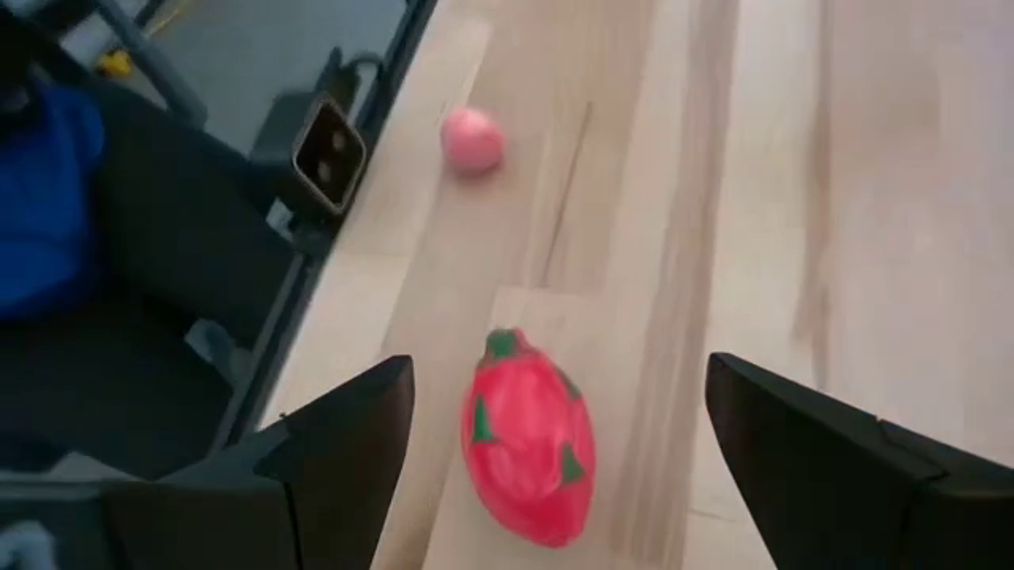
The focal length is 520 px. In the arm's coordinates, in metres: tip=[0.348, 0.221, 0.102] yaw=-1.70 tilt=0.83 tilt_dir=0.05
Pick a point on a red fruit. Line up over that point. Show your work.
Red fruit: at (526, 425)
Going straight down, the gripper lands at: (577, 432)
Error right in the picture ≈ -0.016 m
Error up in the picture ≈ 0.002 m
Picture right, in the arm's axes = (cos(yaw), sin(yaw)) = (cos(-1.70), sin(-1.70)) = (-0.129, -0.992)
Picture up, in the arm's axes = (-sin(yaw), cos(yaw)) = (0.992, -0.129)
Move = error right × picture right + error up × picture up = -0.016 × (-0.129, -0.992) + 0.002 × (0.992, -0.129) = (0.004, 0.016) m
Target = tip + move = (0.348, 0.221) + (0.004, 0.016) = (0.352, 0.237) m
Length of the move = √(0.004² + 0.016²) = 0.016 m
Lined up to begin with (within 0.02 m)? 0.016 < 0.02, so yes
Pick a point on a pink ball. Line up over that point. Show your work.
Pink ball: at (469, 132)
Going straight down, the gripper lands at: (577, 432)
Error right in the picture ≈ -0.045 m
Error up in the picture ≈ 0.145 m
Picture right, in the arm's axes = (cos(yaw), sin(yaw)) = (cos(-1.70), sin(-1.70)) = (-0.129, -0.992)
Picture up, in the arm's axes = (-sin(yaw), cos(yaw)) = (0.992, -0.129)
Move = error right × picture right + error up × picture up = -0.045 × (-0.129, -0.992) + 0.145 × (0.992, -0.129) = (0.150, 0.026) m
Target = tip + move = (0.348, 0.221) + (0.150, 0.026) = (0.498, 0.247) m
Length of the move = √(0.150² + 0.026²) = 0.152 m
Lined up to begin with (within 0.02 m)? 0.152 ≥ 0.02, so no
